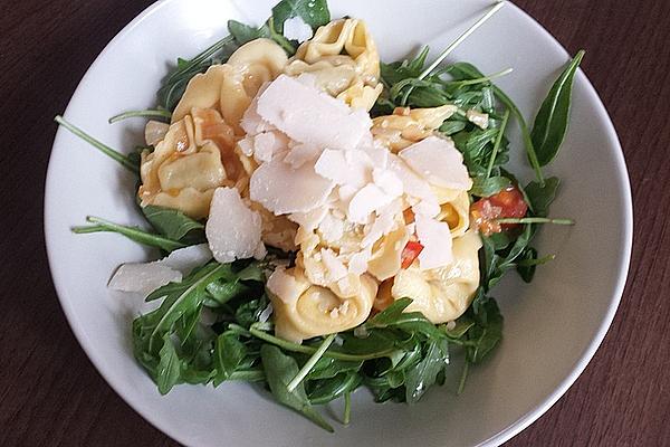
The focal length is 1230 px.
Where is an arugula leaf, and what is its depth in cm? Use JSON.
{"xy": [509, 104], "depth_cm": 50.6}
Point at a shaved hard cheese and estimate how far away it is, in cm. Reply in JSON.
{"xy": [312, 115], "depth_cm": 45.5}
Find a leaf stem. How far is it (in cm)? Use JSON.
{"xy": [127, 234], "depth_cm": 46.9}
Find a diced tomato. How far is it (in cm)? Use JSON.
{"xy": [498, 210], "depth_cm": 49.1}
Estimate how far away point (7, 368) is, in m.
0.477
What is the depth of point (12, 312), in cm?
48.5
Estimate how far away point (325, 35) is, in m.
0.503
